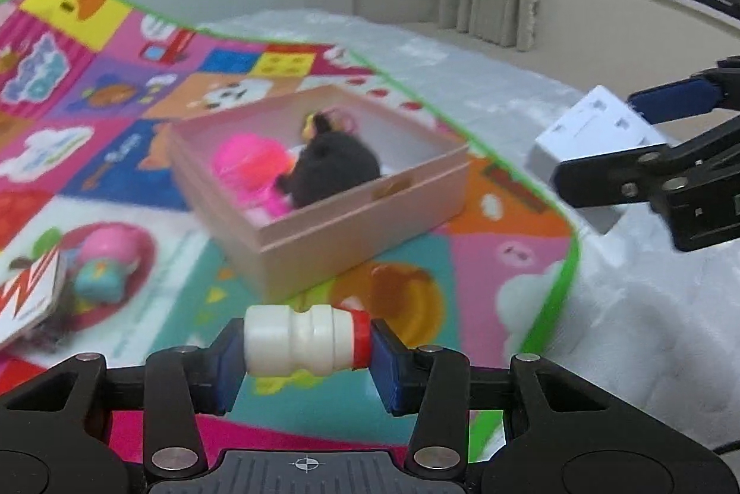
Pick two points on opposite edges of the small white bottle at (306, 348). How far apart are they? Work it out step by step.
True span ≈ 2.0 cm
Edge pixels: (306, 310), (306, 372)
Apparent span = 372 - 310 = 62 px
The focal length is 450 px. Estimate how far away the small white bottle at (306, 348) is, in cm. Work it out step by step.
Depth = focal length · true span / apparent span = 450 · 2.0 / 62 = 14.5 cm
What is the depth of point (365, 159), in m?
0.350
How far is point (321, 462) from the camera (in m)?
0.061
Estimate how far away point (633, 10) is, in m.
1.069
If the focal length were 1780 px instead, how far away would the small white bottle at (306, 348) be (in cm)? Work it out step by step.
Depth = focal length · true span / apparent span = 1780 · 2.0 / 62 = 57.4 cm
